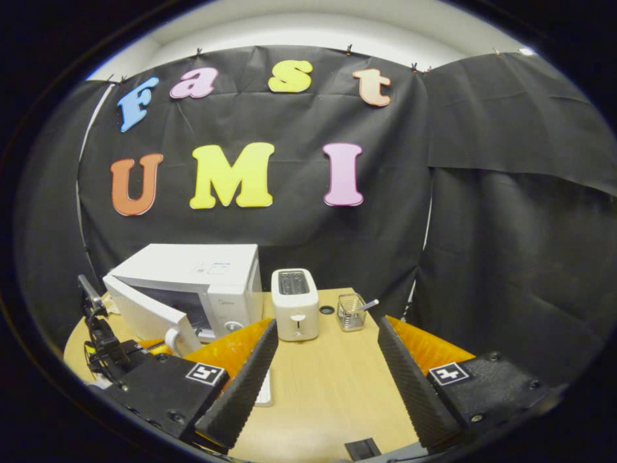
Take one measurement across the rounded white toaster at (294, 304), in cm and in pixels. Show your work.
Real size ≈ 11.8 cm
Endpoints: (273, 306), (318, 303)
Apparent size = sqrt((318 - 273)^2 + (306 - 303)^2) = 45 px
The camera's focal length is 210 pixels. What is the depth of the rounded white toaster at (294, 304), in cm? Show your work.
Distance from the camera = focal length * real size / apparent size = 210 * 11.8 / 45 = 55.1 cm
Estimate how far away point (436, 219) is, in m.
0.843
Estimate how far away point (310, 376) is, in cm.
41.3
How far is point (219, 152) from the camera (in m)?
0.732
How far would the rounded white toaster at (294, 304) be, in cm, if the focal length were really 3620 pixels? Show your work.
Distance from the camera = focal length * real size / apparent size = 3620 * 11.8 / 45 = 949.2 cm
